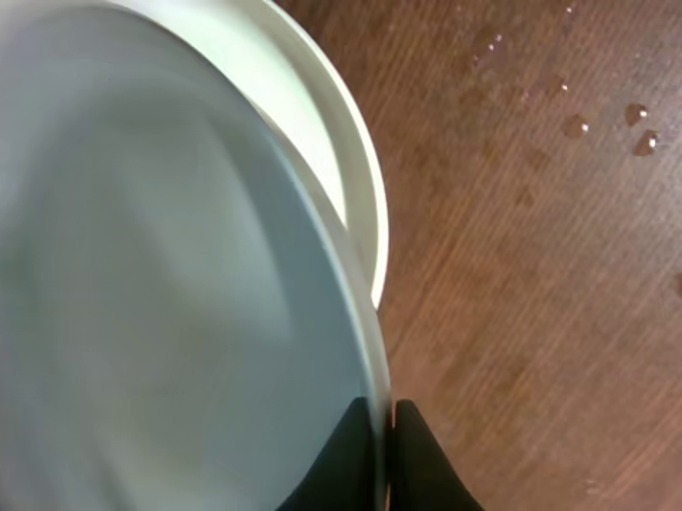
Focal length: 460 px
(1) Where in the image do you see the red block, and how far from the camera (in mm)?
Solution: not visible
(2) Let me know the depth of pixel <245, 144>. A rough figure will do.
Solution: approximately 95 mm
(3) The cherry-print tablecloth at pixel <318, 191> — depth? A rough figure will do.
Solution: not found
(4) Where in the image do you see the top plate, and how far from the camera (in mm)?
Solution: <144, 284>, 118 mm
